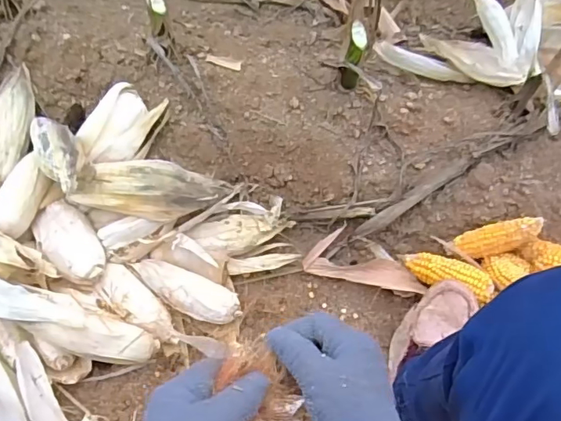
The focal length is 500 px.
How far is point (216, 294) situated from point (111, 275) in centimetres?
15.8

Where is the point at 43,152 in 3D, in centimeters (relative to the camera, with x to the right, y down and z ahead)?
(-33.9, -8.2, 71.0)

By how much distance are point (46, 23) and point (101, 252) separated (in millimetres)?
465

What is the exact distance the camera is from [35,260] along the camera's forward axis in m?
0.683

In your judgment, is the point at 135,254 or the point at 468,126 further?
the point at 468,126

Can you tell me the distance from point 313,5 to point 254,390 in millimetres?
920

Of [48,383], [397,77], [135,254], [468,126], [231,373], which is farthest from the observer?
[397,77]

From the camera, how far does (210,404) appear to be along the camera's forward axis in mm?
309

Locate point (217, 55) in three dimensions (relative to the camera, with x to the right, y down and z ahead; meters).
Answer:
(-0.112, -0.272, 0.882)

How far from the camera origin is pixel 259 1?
3.509ft

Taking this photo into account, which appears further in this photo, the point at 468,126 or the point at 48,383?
the point at 468,126

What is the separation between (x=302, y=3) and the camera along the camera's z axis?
41.93 inches

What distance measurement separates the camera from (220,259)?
763 mm

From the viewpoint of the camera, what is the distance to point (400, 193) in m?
0.773

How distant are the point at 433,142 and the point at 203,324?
466 mm

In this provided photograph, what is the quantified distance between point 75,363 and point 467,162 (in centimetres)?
64.8

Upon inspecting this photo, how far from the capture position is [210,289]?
2.408 ft

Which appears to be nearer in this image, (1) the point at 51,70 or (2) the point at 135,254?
(2) the point at 135,254

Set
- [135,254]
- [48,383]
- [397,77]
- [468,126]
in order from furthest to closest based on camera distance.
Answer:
1. [397,77]
2. [468,126]
3. [135,254]
4. [48,383]

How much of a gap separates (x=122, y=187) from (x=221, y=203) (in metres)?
0.158

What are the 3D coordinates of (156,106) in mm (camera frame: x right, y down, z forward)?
(-207, -174, 834)

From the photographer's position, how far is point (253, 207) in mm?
797

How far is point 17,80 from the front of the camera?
0.846 meters
